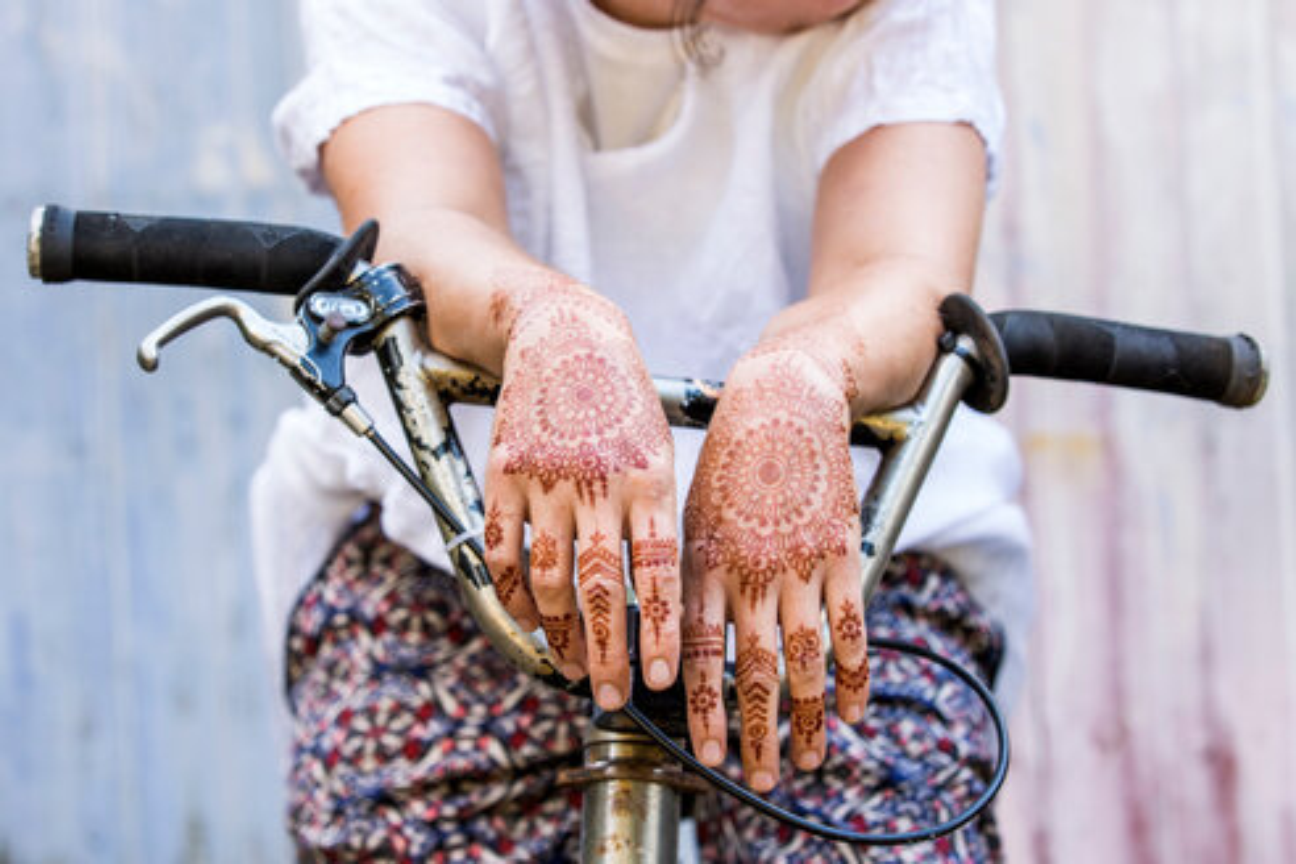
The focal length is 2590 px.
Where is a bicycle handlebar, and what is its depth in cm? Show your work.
Pixel: (312, 248)
Endpoints: (38, 238), (1260, 375)
Span in pixels = sqrt((1260 - 38)**2 + (375 - 238)**2) = 1230 px
Actual span ~ 59.2 cm
Depth = focal length * actual span / span in pixels = 2590 * 59.2 / 1230 = 124.7 cm
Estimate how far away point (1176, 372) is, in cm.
132.2
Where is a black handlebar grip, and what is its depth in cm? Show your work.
Pixel: (175, 251)
Endpoints: (27, 243), (327, 259)
Span in pixels = sqrt((327 - 27)**2 + (259 - 243)**2) = 300 px
Actual span ~ 14.4 cm
Depth = focal length * actual span / span in pixels = 2590 * 14.4 / 300 = 124.3 cm
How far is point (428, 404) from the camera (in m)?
1.204
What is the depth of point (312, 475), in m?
1.555
